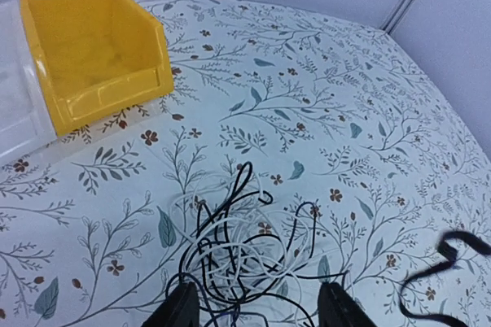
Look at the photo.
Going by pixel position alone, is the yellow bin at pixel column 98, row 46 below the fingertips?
No.
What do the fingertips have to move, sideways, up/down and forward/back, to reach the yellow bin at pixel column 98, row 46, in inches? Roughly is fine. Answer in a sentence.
From the current fingertip position, the yellow bin is reached by moving 8in to the left, 3in up and 10in forward.
